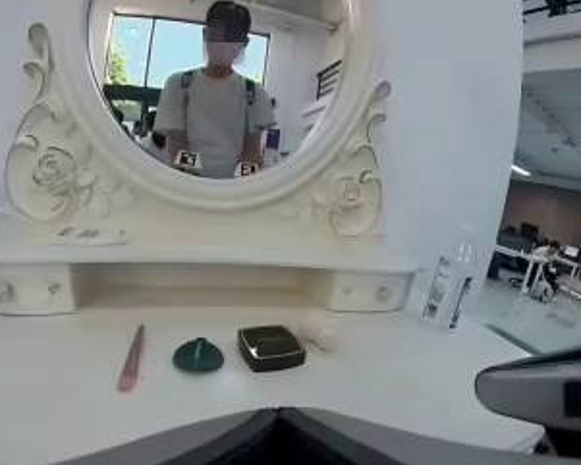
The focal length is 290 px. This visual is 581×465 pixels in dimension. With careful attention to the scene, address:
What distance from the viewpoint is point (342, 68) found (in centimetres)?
52.0

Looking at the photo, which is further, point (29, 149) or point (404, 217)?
point (404, 217)

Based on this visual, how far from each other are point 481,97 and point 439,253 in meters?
0.449

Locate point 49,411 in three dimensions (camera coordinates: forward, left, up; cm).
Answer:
(16.8, 20.0, -14.5)

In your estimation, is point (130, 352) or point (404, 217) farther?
point (404, 217)

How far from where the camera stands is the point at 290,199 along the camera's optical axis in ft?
1.711

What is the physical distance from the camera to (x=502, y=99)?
2.499 feet

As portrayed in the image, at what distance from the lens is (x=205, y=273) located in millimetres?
488

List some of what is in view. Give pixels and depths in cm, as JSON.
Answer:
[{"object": "small drawer shelf", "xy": [207, 273], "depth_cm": 48.9}, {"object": "pencil", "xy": [132, 355], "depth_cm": 26.6}]

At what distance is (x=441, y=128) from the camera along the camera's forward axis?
65.4 centimetres

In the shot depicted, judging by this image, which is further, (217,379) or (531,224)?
(531,224)

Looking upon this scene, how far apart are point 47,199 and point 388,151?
2.045ft

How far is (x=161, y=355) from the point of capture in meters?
0.280

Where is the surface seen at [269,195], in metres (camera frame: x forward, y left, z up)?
(0.492, 0.035, 0.062)

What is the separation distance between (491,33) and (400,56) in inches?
16.93

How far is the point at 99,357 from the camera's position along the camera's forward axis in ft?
0.826

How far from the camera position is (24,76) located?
12.53 inches

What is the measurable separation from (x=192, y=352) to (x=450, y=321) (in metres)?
0.404
